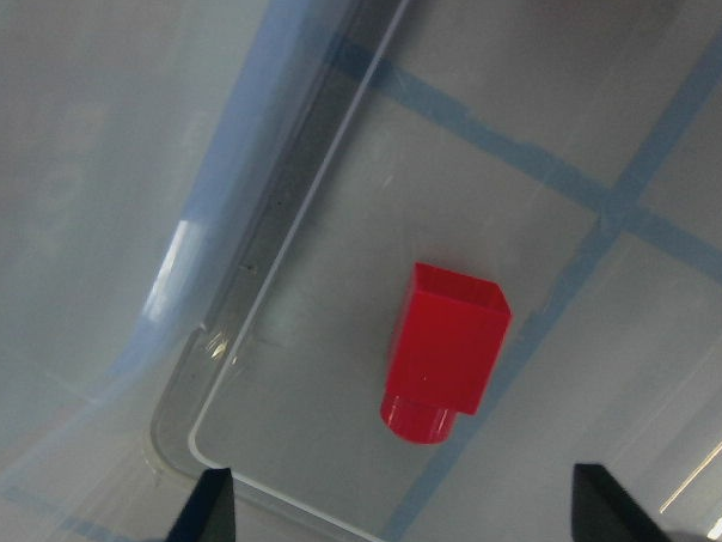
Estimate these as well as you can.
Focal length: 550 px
**Can you tell how far the spot at pixel (426, 400) is from the camera?**
Around 7.1 inches

**Depth estimate for the spot at pixel (619, 458), please.**
Around 8.8 inches

**At what distance from the camera does the spot at pixel (401, 11) appear?**
Around 7.0 inches

**Need depth of the spot at pixel (719, 18) from the camera.**
Around 6.8 inches

**How far away does the spot at pixel (299, 469) sit from the point where this was shot?**
Around 9.2 inches

